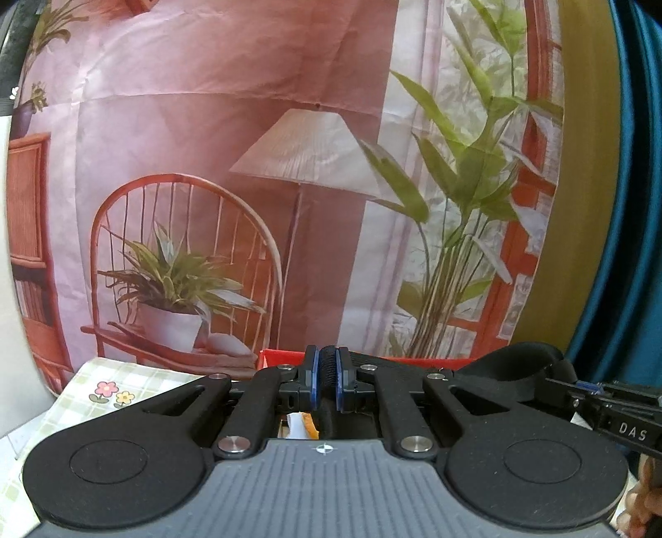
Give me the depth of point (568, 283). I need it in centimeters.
55.6 cm
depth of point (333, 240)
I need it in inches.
19.7 in
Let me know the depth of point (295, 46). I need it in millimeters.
385 mm
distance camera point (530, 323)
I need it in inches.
22.9 in
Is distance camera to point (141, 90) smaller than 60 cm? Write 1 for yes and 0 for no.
1
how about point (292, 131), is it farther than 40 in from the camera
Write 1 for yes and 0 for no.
0
